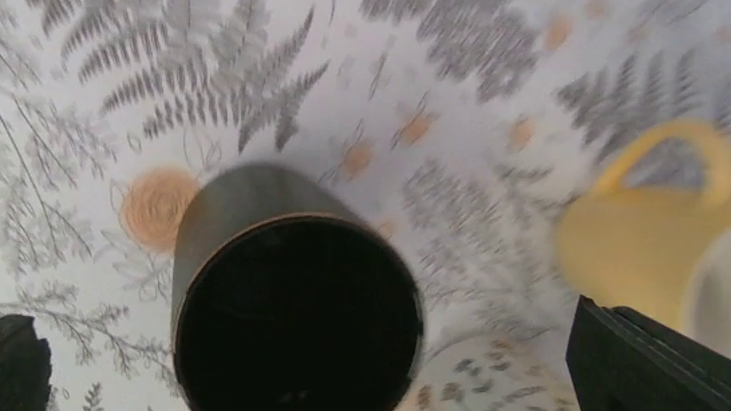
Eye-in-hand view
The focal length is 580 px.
**Nudge the black mug at 296,296 a little rightward in the picture: are the pale yellow mug at 730,268 and the black mug at 296,296 then closer together or further apart?
(A) further apart (B) closer together**
(B) closer together

**If a scanner read the photo column by column starting from the right, which would it reach first: the pale yellow mug at 730,268 or the black mug at 296,296?
(A) the pale yellow mug (B) the black mug**
(A) the pale yellow mug

